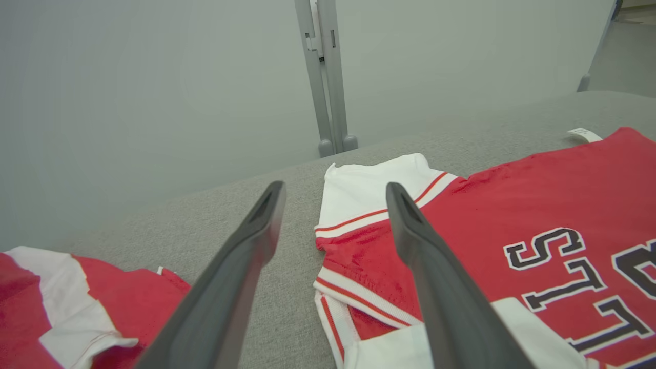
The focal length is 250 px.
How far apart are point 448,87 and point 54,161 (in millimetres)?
995

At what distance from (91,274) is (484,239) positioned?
37.5 centimetres

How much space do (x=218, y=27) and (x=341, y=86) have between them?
294 mm

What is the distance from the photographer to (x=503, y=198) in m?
0.24

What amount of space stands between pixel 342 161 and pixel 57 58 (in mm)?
573

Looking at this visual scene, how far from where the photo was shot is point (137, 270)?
0.724 ft

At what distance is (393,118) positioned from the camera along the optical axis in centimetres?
71.3

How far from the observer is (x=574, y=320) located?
153mm

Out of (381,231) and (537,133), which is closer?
(381,231)

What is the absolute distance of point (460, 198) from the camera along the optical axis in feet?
0.82

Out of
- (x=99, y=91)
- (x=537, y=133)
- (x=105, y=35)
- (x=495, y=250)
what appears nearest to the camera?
(x=495, y=250)

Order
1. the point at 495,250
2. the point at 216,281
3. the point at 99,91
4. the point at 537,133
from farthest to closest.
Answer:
1. the point at 99,91
2. the point at 537,133
3. the point at 495,250
4. the point at 216,281

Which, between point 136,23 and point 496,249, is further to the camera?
point 136,23

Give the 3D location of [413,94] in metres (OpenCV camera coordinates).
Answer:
(0.239, -0.225, 0.691)

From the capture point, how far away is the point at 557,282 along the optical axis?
0.17 metres

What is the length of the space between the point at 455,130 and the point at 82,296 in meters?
0.50

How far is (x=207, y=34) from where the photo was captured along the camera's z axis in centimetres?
49.8

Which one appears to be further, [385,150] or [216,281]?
[385,150]

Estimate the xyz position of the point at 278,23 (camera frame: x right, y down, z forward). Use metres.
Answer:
(-0.103, -0.322, 0.523)

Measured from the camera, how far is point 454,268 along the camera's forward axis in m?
0.07

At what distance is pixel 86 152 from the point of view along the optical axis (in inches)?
21.25

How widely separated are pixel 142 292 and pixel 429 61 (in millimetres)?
732

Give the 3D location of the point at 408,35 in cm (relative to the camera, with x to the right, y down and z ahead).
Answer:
(19.6, -34.1, 60.0)
